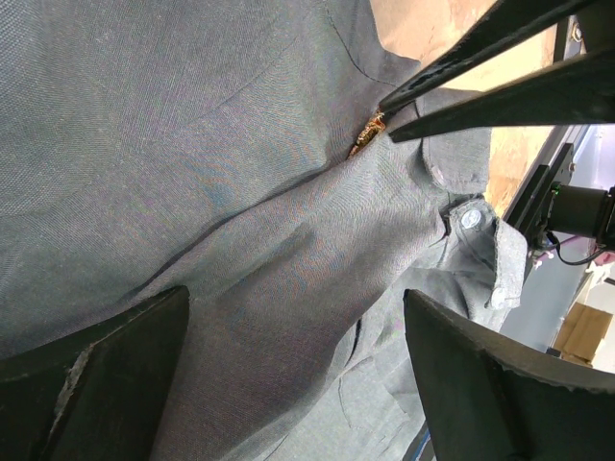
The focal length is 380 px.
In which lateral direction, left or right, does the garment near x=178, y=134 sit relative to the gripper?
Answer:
left
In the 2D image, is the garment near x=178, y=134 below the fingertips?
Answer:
no
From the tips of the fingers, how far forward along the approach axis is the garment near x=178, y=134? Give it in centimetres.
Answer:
roughly 2.9 centimetres
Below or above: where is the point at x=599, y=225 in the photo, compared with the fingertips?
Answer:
above
